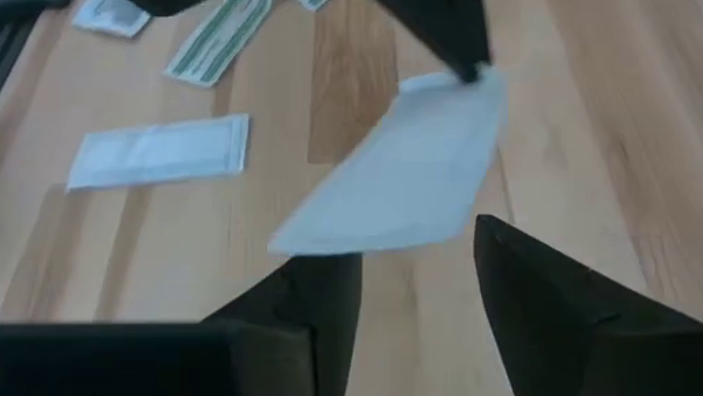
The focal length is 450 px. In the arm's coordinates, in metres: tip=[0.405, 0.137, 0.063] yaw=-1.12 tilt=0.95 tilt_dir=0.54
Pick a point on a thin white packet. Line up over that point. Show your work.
Thin white packet: at (402, 193)
Spot straight below the gripper: (424, 229)
Gap right in the image ≈ -0.005 m
Gap up in the image ≈ 0.004 m
Image right, in the arm's axes = (cos(yaw), sin(yaw)) = (cos(-1.12), sin(-1.12)) = (0.436, -0.900)
Image up, in the arm's axes = (-sin(yaw), cos(yaw)) = (0.900, 0.436)
Move = gap right * image right + gap up * image up = -0.005 * (0.436, -0.900) + 0.004 * (0.900, 0.436) = (0.001, 0.006) m
New position = tip + move = (0.405, 0.137) + (0.001, 0.006) = (0.406, 0.143) m
Length of the move = sqrt(0.001^2 + 0.006^2) = 0.006 m
Lined up already (within 0.02 m)? 0.006 < 0.02, so yes
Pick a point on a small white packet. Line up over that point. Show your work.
Small white packet: at (192, 148)
Spot straight below the gripper: (424, 229)
Gap right in the image ≈ -0.115 m
Gap up in the image ≈ 0.080 m
Image right, in the arm's axes = (cos(yaw), sin(yaw)) = (cos(-1.12), sin(-1.12)) = (0.436, -0.900)
Image up, in the arm's axes = (-sin(yaw), cos(yaw)) = (0.900, 0.436)
Move = gap right * image right + gap up * image up = -0.115 * (0.436, -0.900) + 0.080 * (0.900, 0.436) = (0.022, 0.138) m
New position = tip + move = (0.405, 0.137) + (0.022, 0.138) = (0.427, 0.275) m
Length of the move = sqrt(0.022^2 + 0.138^2) = 0.140 m
Lined up already (within 0.02 m)? 0.140 >= 0.02, so no
